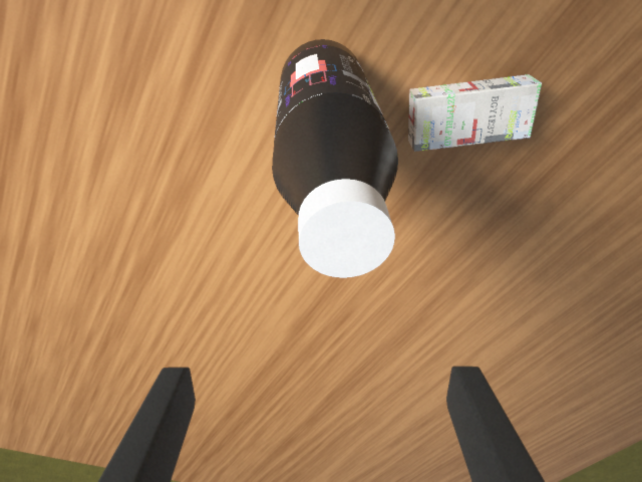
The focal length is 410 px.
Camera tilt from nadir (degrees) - 38 deg
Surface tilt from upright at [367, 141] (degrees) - 22 deg
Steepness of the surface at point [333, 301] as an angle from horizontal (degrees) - 0 deg
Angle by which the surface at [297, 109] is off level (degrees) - 90 deg
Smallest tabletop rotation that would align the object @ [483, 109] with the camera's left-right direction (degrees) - 6 deg
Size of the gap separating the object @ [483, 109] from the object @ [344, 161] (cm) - 3 centimetres
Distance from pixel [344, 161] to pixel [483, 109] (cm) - 15 centimetres
